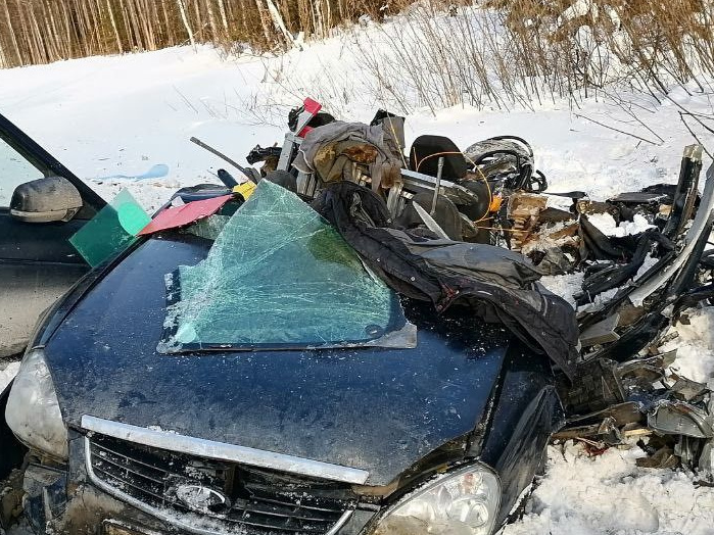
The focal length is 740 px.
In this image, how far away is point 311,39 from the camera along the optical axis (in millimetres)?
22910

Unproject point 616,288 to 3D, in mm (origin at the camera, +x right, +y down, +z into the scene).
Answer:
(1090, 88, 3136)

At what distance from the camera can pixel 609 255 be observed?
12.7ft

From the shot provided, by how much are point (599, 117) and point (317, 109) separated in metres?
5.17

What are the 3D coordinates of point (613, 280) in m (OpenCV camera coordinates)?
(1.09, 0.05, 3.17)

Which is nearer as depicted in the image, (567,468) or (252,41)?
(567,468)

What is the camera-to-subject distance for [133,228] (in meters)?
3.69

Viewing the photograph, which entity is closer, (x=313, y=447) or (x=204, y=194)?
(x=313, y=447)

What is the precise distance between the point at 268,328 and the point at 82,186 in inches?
71.2

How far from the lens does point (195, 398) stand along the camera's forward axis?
7.14 ft

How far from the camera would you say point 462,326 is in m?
2.49

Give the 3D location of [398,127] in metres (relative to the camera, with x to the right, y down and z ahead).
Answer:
(0.22, -0.75, 3.93)

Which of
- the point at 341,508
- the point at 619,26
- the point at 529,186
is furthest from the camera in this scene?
the point at 619,26

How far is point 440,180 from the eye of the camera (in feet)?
11.2

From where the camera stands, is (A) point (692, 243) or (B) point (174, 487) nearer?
(B) point (174, 487)

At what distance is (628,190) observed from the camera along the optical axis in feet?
19.2

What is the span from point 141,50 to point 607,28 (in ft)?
122

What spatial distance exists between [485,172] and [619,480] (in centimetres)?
240

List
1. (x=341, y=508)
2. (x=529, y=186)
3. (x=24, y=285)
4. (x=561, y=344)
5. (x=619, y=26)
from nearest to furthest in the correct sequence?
(x=341, y=508) < (x=561, y=344) < (x=24, y=285) < (x=529, y=186) < (x=619, y=26)

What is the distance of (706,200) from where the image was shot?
9.31 ft

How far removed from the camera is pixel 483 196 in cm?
361

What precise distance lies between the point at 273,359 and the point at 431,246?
2.67 feet

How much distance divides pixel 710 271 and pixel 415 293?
216cm
